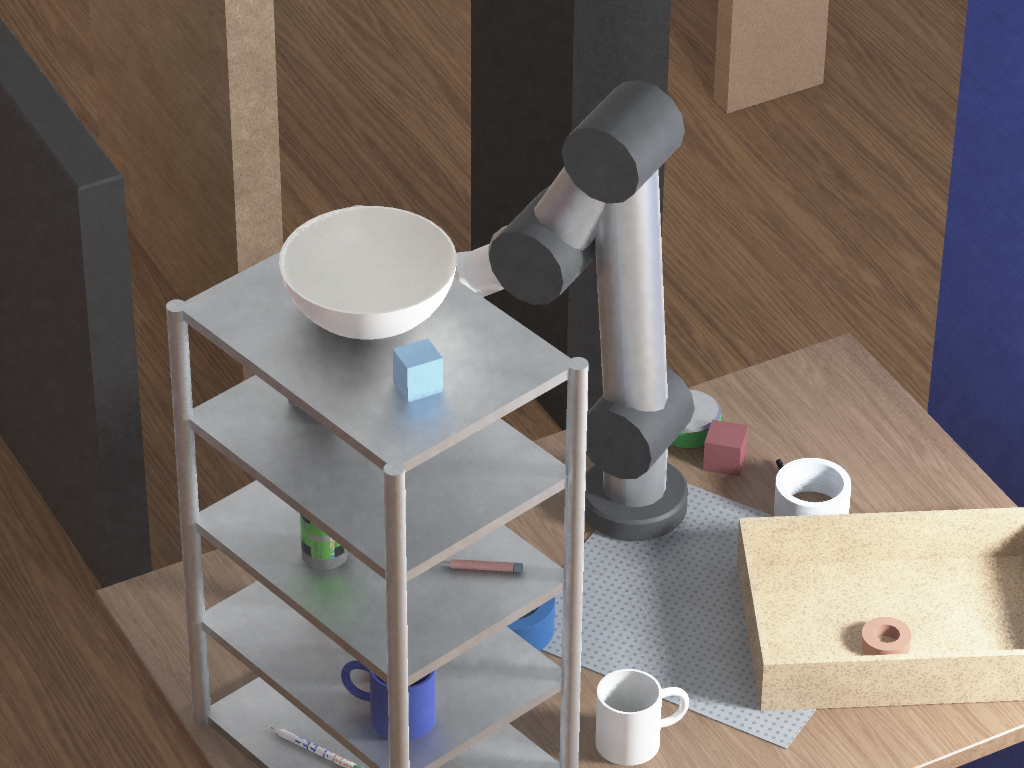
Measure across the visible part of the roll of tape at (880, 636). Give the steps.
Real span: about 5.9 cm
Endpoints: (861, 636), (910, 636)
Span in the image = 910 - 861 = 49 px
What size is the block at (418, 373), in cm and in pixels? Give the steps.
Real span: about 5.7 cm
Endpoints: (410, 344), (425, 396)
Span in the image = sqrt((425 - 410)^2 + (396 - 344)^2) = 54 px
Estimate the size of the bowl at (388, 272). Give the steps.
Real span: about 18.4 cm
Endpoints: (281, 272), (454, 272)
Span in the image = 454 - 281 = 173 px
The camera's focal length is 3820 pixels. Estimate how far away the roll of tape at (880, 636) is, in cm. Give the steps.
Depth = focal length * real span / span in the image = 3820 * 5.9 / 49 = 460.0 cm
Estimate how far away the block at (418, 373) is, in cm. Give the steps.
Depth = focal length * real span / span in the image = 3820 * 5.7 / 54 = 403.2 cm
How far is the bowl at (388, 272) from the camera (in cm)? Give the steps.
Depth = focal length * real span / span in the image = 3820 * 18.4 / 173 = 406.3 cm
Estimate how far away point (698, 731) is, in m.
4.491
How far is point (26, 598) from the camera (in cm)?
580.5
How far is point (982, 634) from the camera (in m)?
4.615
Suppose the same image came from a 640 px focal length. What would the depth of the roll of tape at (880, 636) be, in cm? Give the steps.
Depth = focal length * real span / span in the image = 640 * 5.9 / 49 = 77.1 cm
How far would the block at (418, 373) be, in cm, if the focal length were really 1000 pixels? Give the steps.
Depth = focal length * real span / span in the image = 1000 * 5.7 / 54 = 105.6 cm
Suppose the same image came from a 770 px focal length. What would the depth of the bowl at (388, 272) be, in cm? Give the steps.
Depth = focal length * real span / span in the image = 770 * 18.4 / 173 = 81.9 cm
